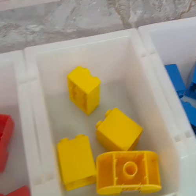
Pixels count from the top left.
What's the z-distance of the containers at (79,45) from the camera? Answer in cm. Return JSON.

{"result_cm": 27.5}

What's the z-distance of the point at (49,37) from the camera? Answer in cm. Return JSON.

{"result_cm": 38.2}

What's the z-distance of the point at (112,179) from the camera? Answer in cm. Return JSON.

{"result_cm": 25.1}

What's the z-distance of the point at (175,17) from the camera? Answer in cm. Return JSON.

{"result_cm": 40.5}

